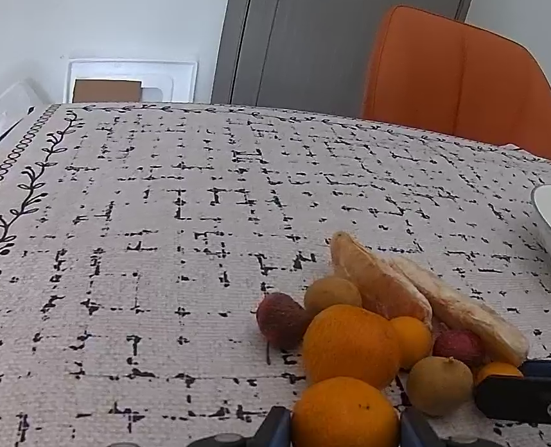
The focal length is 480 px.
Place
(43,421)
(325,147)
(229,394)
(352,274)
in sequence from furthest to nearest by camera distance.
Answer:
(325,147), (352,274), (229,394), (43,421)

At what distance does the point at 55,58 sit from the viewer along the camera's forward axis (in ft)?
4.923

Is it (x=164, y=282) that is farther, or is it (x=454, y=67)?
(x=454, y=67)

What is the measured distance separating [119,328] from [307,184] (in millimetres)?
195

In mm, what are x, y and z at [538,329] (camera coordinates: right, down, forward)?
(156, 60, 248)

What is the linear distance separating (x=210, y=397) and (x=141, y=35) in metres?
1.601

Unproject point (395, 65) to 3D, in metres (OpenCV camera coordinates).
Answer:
(0.185, -0.263, 0.735)

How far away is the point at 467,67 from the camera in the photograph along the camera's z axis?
2.772ft

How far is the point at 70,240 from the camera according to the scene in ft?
0.822

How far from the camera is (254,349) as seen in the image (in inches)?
8.10

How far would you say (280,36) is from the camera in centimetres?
161.8

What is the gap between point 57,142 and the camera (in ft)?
1.227

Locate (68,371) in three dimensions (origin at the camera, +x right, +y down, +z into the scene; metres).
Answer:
(-0.086, 0.056, 0.175)

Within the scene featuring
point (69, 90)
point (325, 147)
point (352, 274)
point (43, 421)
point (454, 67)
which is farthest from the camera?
point (69, 90)

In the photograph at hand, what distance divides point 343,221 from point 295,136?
17.2 centimetres

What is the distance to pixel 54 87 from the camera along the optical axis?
1.546m

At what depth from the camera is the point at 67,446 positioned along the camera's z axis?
5.69 inches

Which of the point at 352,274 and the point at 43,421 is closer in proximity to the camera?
the point at 43,421

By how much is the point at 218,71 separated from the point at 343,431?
1.650 m

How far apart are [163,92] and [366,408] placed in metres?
1.647

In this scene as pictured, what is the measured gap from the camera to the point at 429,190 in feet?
1.295

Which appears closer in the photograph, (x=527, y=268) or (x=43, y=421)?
(x=43, y=421)

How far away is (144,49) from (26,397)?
1596 mm
